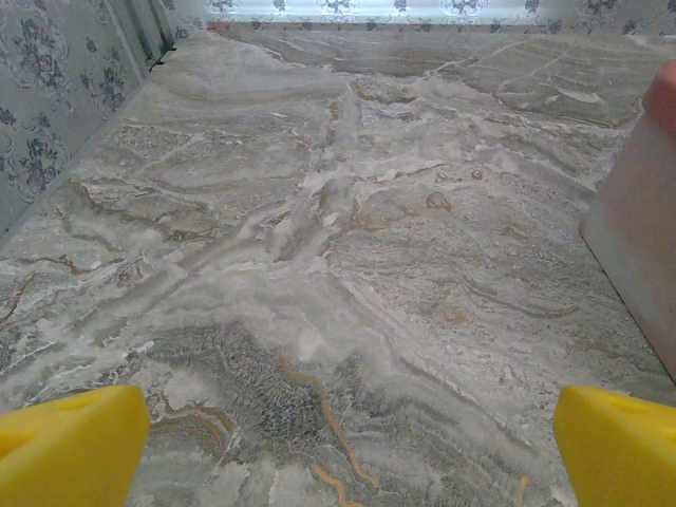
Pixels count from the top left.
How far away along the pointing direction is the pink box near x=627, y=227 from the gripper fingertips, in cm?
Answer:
~9.9 cm.
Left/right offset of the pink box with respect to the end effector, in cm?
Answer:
12.2 cm to the right.
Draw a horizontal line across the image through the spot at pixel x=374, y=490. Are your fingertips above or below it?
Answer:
Above.
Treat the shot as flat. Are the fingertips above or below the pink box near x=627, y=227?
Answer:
Below.
